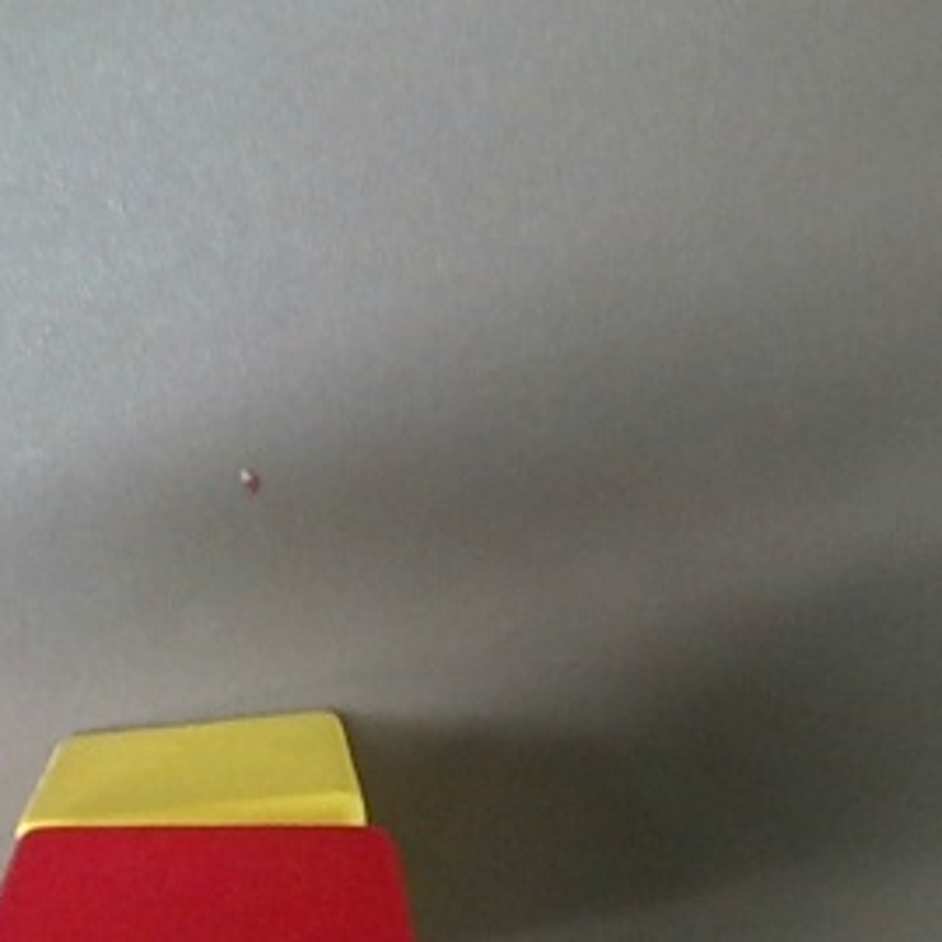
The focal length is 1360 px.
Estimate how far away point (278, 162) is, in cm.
22.0
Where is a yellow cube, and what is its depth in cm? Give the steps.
Pixel: (187, 772)
Endpoints: (42, 777), (357, 767)
Apparent size = sqrt((357 - 42)^2 + (777 - 767)^2) = 315 px
Actual size: about 5.1 cm
Depth = focal length * actual size / apparent size = 1360 * 5.1 / 315 = 22.0 cm
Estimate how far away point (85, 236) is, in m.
0.221
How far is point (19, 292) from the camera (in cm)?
22.3
